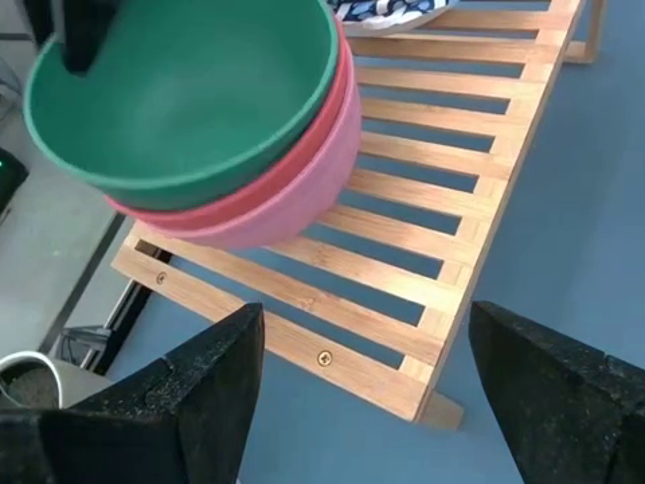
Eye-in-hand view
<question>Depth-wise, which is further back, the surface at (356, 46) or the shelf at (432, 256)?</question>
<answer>The surface at (356, 46)</answer>
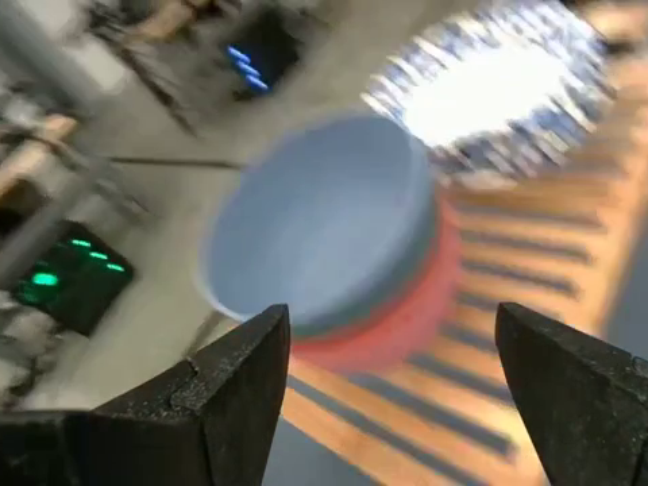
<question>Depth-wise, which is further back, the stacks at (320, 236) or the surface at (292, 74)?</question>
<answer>The surface at (292, 74)</answer>
